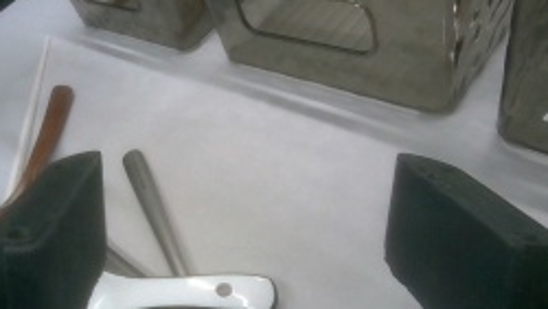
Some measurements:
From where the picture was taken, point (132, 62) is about 0.354 meters away.
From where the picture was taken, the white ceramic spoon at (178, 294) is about 0.193 meters away.
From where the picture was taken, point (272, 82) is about 0.296 meters away.
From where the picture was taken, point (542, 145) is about 0.214 meters away.
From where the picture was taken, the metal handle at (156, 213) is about 0.244 meters away.
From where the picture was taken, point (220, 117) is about 0.287 meters away.
